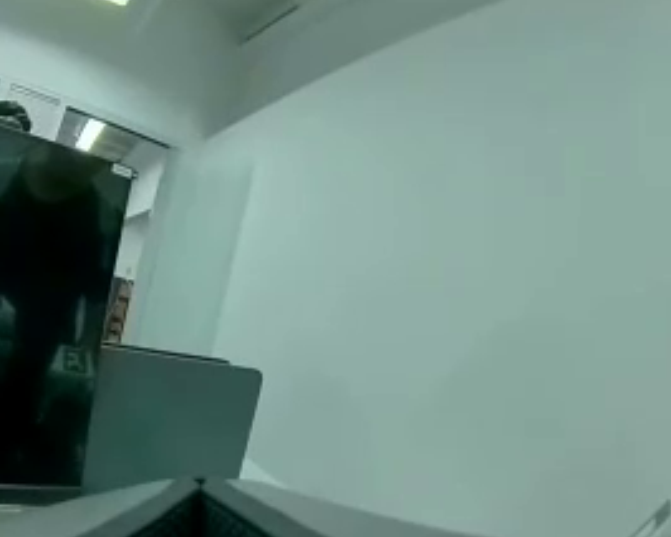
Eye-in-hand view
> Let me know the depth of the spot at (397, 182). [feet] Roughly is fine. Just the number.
5
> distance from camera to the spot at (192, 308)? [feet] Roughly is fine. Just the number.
8
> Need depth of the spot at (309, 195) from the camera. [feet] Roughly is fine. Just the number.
6
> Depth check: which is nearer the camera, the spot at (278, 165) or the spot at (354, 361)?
spot at (354, 361)
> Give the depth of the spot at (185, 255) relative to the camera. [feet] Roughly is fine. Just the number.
9
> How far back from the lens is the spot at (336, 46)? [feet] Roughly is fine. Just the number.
8
